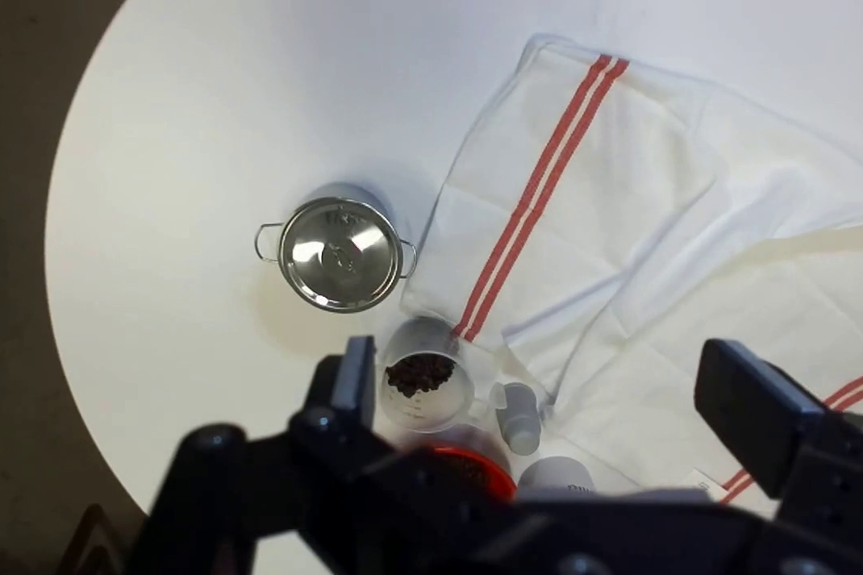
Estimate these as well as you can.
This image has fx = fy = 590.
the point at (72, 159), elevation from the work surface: 0 centimeters
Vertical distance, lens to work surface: 53 centimeters
